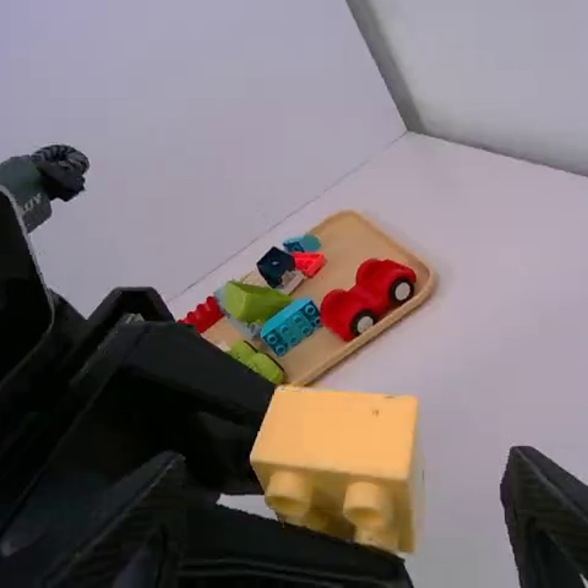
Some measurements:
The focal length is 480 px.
Question: Tell me how far into the scene the yellow block at <339, 437> sits, measured from the camera. Answer in inches. Round it.
Answer: 4in

